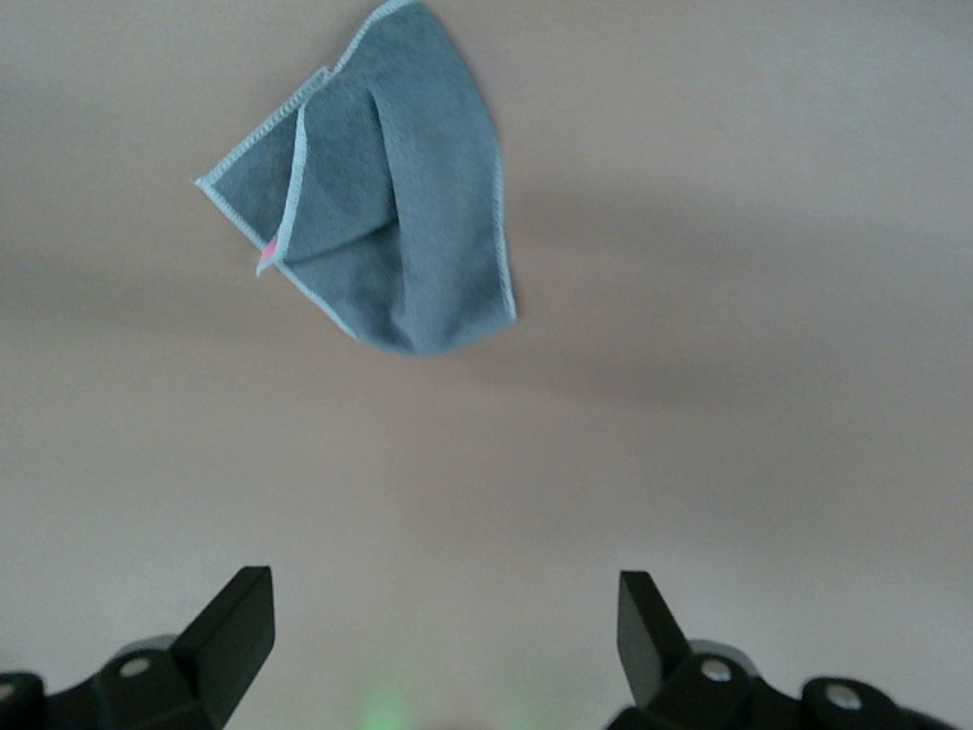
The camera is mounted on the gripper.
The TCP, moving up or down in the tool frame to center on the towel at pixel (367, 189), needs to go 139 mm up.
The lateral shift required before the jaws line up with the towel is 56 mm left.
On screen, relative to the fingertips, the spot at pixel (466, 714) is lower.
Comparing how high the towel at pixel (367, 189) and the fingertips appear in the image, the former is higher.
